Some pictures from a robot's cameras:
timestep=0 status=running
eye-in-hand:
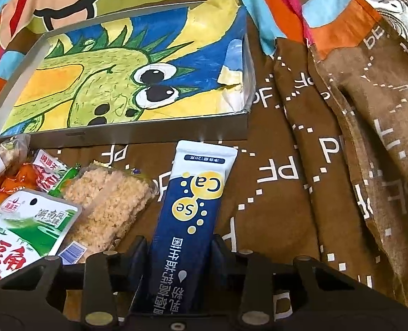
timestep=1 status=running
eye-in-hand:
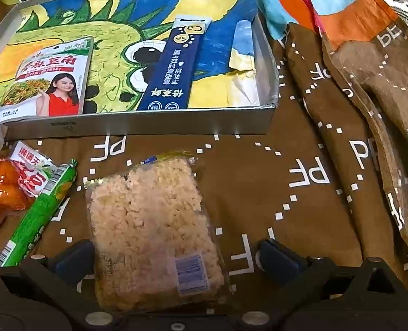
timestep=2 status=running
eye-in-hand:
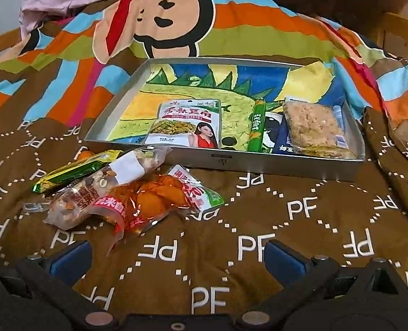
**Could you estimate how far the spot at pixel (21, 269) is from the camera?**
About 6.5 centimetres

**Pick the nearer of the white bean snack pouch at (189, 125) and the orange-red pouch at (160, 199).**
The orange-red pouch

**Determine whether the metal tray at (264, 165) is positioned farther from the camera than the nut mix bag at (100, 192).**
Yes

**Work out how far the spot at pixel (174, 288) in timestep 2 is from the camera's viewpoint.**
About 19.2 centimetres

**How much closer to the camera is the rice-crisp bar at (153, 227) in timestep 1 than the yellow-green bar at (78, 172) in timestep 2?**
12.5 centimetres

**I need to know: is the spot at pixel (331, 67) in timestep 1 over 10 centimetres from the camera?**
Yes

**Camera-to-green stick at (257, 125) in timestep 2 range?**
About 34.3 centimetres

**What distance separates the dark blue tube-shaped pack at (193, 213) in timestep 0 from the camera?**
About 14.6 centimetres

